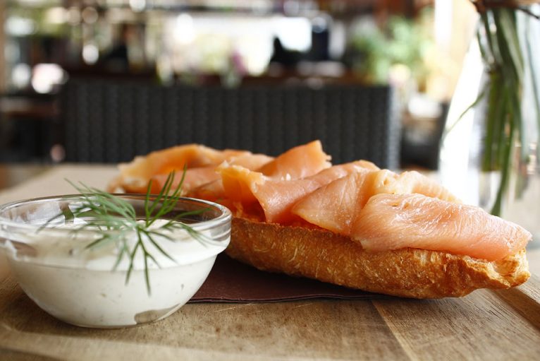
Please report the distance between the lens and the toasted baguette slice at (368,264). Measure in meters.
That's 0.326 m.
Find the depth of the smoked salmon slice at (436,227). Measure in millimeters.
320 mm or so.
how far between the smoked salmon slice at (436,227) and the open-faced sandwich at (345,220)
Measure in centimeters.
3.3 cm or so.
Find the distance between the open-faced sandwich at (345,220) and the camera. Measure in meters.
The camera is 0.331 m from the open-faced sandwich at (345,220).
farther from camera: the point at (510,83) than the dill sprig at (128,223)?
Yes.
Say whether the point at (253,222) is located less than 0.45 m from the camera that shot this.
Yes.
